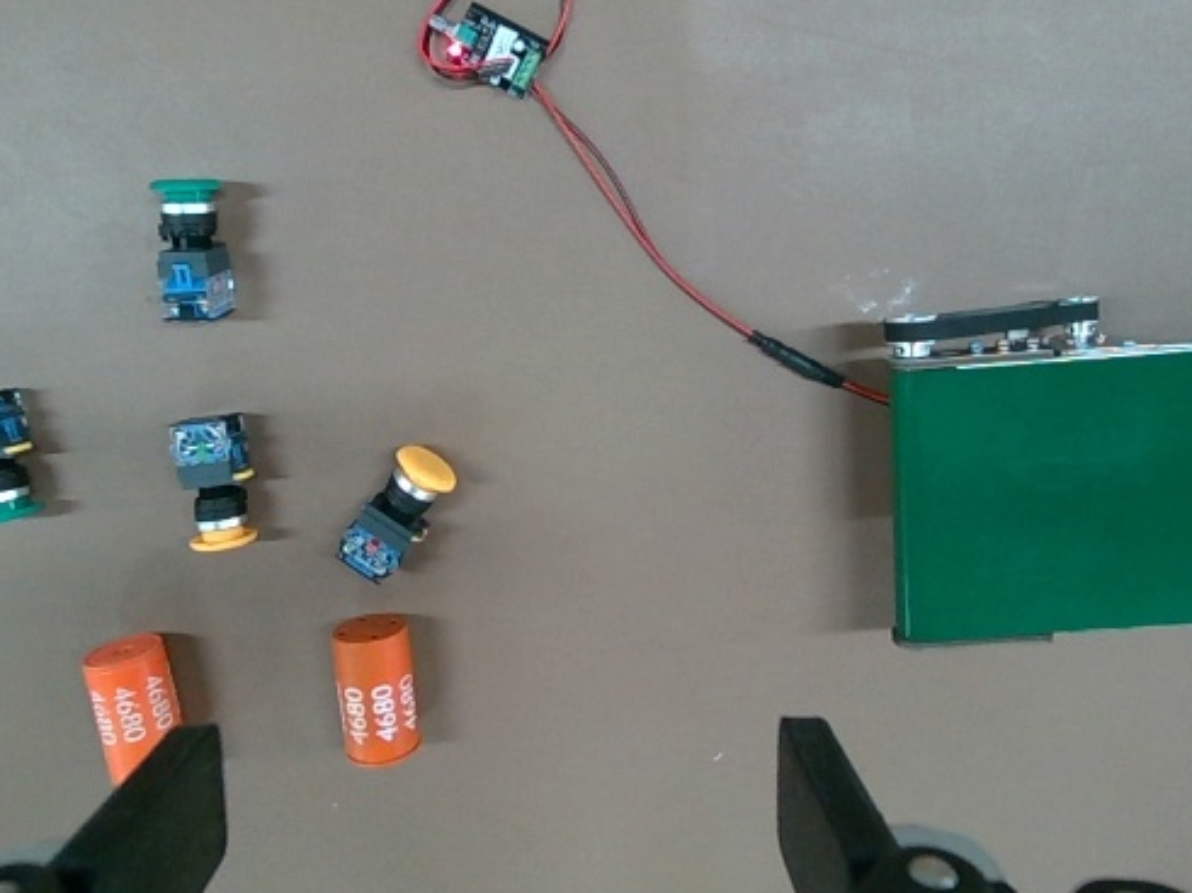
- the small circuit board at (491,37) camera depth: 20 inches
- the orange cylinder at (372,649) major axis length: 3 inches
